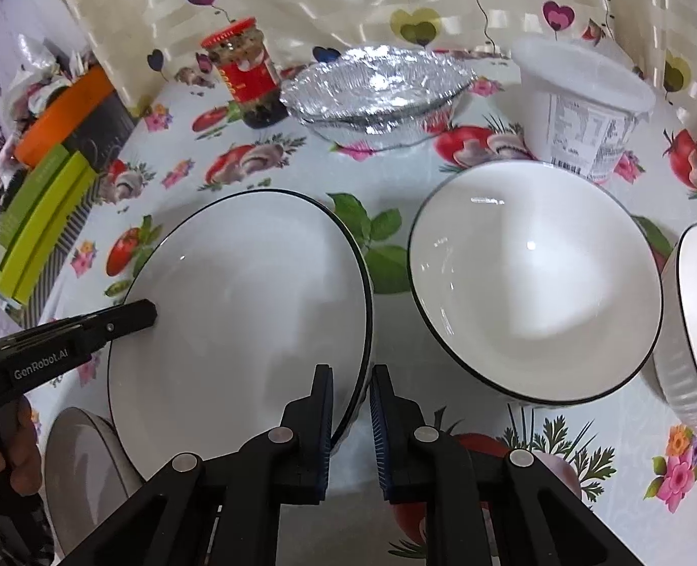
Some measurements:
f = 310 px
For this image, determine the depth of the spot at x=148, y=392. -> I'd say 6.1 inches.
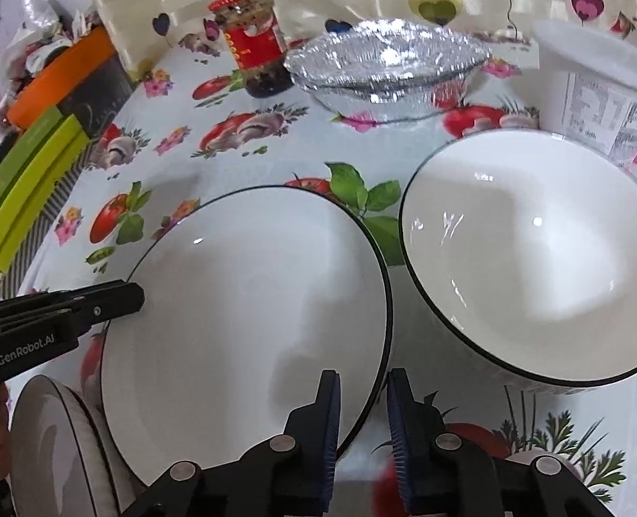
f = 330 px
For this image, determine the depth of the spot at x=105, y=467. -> I'd say 4.7 inches.
